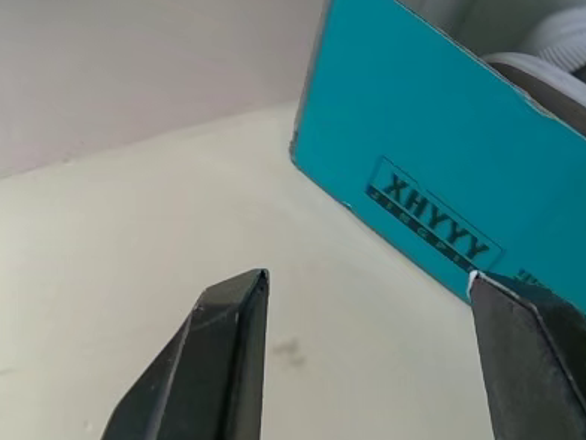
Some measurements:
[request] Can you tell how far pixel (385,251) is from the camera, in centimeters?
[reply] 22.6 cm.
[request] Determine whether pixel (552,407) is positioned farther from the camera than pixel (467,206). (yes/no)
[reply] No.
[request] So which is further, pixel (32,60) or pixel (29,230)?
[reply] Pixel (32,60).
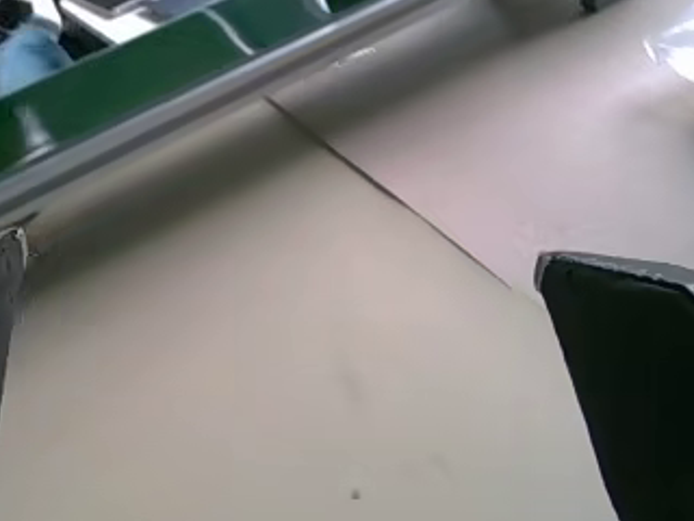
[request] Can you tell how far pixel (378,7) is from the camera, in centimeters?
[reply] 44.3 cm.
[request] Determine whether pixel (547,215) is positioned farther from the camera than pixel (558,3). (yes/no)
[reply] No.
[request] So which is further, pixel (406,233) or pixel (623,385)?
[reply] Pixel (406,233).
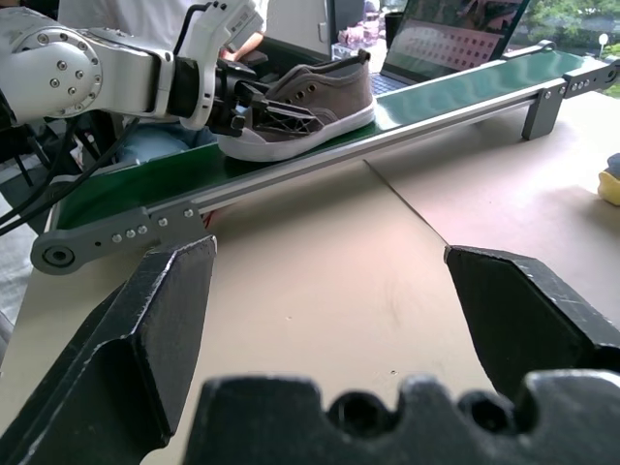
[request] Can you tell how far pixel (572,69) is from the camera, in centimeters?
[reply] 45.2 cm.
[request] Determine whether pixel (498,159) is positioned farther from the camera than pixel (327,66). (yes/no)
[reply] Yes.
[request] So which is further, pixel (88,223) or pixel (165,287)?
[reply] Pixel (88,223).
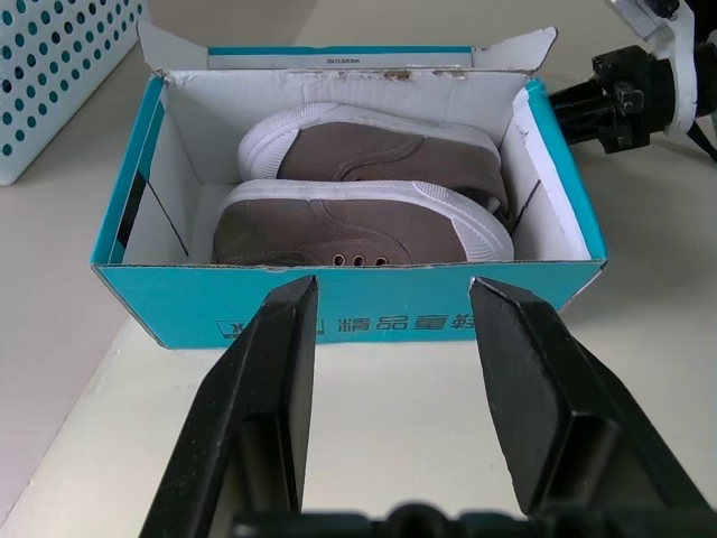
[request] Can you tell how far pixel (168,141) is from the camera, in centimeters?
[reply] 24.9 cm.
